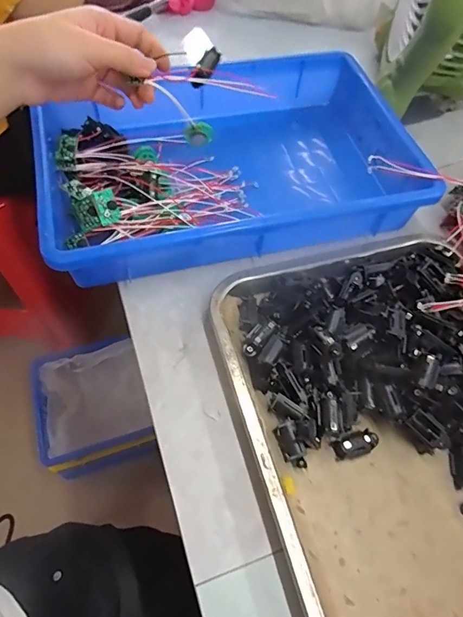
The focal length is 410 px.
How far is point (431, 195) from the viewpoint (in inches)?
15.21

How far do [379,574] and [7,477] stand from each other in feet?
3.55

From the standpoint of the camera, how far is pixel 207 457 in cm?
31.3

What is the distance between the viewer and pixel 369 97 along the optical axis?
47.2 cm

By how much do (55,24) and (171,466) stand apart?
0.33m

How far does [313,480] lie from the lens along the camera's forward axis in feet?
1.00

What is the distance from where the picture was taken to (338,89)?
51.6 centimetres

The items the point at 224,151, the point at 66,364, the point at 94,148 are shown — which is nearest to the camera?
the point at 94,148

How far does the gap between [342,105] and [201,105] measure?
17.5 centimetres

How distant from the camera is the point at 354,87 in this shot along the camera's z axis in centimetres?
49.2

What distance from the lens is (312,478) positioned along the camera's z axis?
0.30 metres

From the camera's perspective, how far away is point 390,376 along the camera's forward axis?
1.041 ft

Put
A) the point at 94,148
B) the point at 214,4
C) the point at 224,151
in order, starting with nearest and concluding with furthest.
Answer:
the point at 94,148 < the point at 224,151 < the point at 214,4

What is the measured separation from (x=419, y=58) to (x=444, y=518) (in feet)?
1.49

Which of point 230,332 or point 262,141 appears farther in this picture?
point 262,141

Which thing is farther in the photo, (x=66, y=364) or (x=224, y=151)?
(x=66, y=364)

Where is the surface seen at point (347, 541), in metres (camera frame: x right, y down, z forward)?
(0.080, 0.162, 0.284)

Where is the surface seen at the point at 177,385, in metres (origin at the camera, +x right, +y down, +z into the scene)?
(-0.045, 0.064, 0.339)

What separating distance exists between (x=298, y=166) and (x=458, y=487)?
373mm

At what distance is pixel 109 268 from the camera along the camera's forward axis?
0.35m

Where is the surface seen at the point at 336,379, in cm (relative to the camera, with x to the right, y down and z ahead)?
(8.0, 5.4, 31.3)

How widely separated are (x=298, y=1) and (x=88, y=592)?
819 mm

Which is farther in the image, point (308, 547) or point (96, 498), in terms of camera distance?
point (96, 498)
